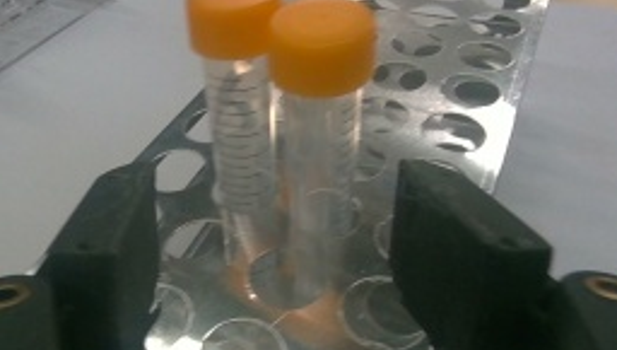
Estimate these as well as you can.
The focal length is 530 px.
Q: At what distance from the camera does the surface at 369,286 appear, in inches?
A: around 4.9 in
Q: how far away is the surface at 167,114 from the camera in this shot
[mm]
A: around 298 mm
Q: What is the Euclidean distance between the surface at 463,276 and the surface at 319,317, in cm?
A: around 4.5 cm
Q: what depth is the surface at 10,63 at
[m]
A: around 0.335 m
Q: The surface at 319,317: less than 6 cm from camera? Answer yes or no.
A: no
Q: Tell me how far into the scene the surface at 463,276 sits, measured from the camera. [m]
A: around 0.081 m
